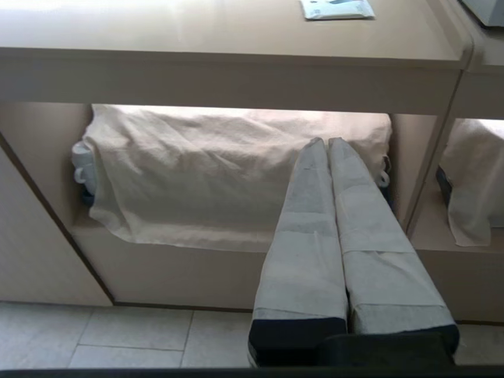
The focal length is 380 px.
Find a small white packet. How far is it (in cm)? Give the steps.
Pixel: (347, 6)
Edge pixels: (303, 9), (370, 6)
Span in the image = sqrt((370 - 303)**2 + (9 - 6)**2) = 67 px
Real span ~ 12.2 cm
Depth = focal length * real span / span in the image = 380 * 12.2 / 67 = 69.2 cm
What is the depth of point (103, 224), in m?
0.96
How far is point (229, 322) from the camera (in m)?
1.19
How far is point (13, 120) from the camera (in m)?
0.74
